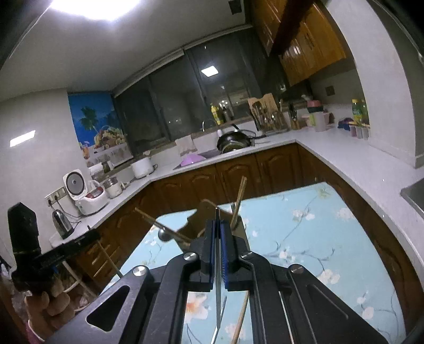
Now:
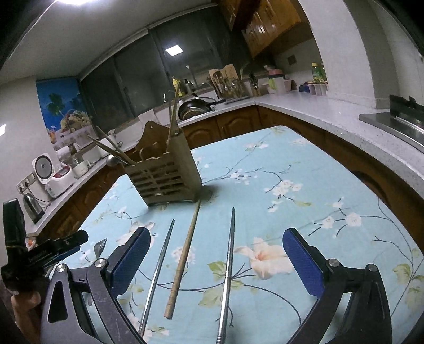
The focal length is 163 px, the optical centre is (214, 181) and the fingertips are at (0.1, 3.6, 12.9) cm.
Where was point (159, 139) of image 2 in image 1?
[214, 219]
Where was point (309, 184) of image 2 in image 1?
[346, 276]
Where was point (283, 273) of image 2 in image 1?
out of view
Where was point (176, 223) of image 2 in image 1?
[229, 301]
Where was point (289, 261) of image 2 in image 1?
out of view
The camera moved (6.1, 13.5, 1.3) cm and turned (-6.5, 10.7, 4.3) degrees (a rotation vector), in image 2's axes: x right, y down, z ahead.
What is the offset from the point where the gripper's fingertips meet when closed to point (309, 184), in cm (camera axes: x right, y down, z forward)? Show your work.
In image 1: (346, 276)
Lens distortion: too large to triangulate
Depth ~ 24.4 cm
Right of the camera ~ 16.4 cm
Down from the camera ~ 0.5 cm
Offset = (right, down, depth) - fingertips = (16.4, 0.5, 24.4) - (0.1, 3.6, 12.9) = (16.3, -3.1, 11.5) cm
Would the fingertips close on that exact spot? no
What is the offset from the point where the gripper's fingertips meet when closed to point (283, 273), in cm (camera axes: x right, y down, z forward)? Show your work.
In image 1: out of view, so can't triangulate
Depth ~ 14.5 cm
Right of the camera ~ 7.5 cm
Down from the camera ~ 10.1 cm
Offset = (right, down, depth) - fingertips = (7.5, 10.1, 14.5) - (0.1, 3.6, 12.9) = (7.4, 6.5, 1.6) cm
Would the fingertips close on that exact spot? no
